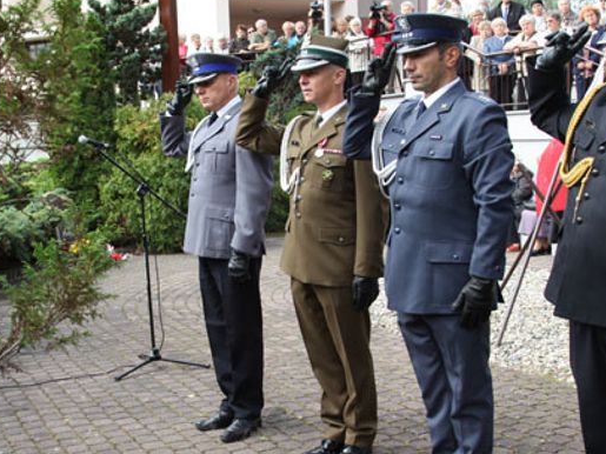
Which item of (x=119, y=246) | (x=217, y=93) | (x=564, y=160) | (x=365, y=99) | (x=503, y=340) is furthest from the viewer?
(x=119, y=246)

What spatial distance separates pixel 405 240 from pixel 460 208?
0.29m

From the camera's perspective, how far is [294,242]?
5.26 m

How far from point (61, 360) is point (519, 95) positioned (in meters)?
10.9

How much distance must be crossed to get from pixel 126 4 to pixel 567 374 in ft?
41.3

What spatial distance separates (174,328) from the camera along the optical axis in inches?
366

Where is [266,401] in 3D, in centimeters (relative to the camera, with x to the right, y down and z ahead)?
(-25, 121, 657)

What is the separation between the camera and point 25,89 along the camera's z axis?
2.18 metres

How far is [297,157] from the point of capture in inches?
209

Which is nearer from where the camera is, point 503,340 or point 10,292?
point 10,292

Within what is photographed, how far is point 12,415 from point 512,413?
3.37 m

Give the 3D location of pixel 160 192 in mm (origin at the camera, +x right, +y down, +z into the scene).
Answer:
(-2247, -546, 14970)

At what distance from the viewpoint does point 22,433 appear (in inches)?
237

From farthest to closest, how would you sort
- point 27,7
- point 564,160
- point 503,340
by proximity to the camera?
1. point 503,340
2. point 564,160
3. point 27,7

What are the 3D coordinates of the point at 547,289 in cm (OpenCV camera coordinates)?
(99, 26, 402)

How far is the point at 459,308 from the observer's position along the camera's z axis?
168 inches

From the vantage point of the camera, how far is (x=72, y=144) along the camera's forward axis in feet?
7.86

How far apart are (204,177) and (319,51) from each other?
126cm

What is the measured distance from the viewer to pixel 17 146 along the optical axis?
2.24 m

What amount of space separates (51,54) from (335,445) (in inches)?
141

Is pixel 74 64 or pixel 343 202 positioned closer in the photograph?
pixel 74 64

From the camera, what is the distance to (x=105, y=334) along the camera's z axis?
9087mm
